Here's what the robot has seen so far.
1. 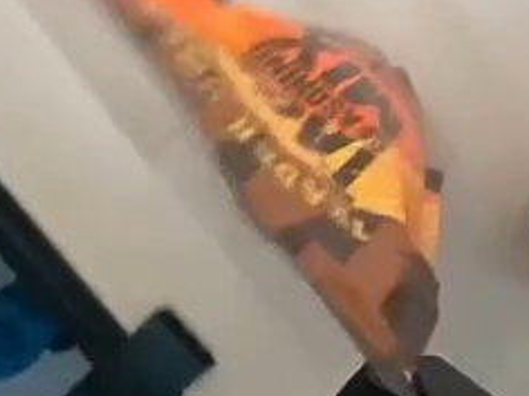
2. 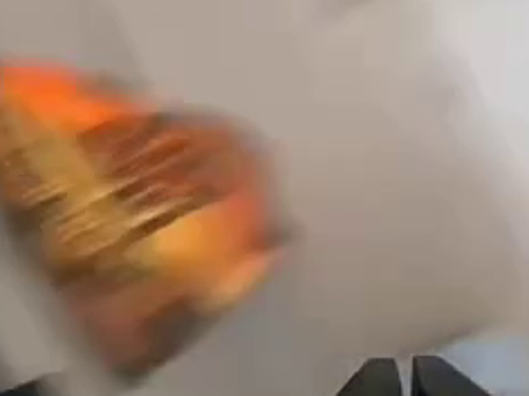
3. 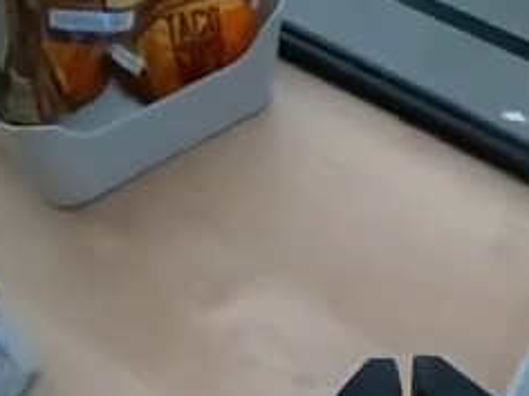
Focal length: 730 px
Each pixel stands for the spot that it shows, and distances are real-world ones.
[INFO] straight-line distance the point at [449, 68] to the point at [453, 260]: 55.6in
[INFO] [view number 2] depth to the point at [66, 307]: 9.8in
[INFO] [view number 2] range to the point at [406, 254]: 8.9in
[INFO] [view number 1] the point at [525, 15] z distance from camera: 7.1in
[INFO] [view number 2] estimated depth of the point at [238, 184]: 9.3in
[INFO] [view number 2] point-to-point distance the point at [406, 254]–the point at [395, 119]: 1.7in
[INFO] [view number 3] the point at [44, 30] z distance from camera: 16.9in
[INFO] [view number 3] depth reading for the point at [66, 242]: 18.0in
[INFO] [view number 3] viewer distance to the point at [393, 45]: 71.4in
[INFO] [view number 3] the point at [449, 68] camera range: 69.4in
